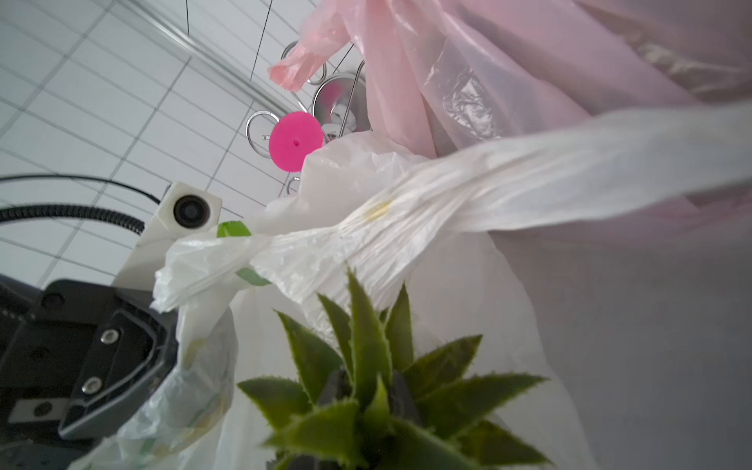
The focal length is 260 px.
Operator: Check whether the end effector's approach axis comes within 2 inches of the pink bag at (481, 71). Yes or no?
Robot: No.
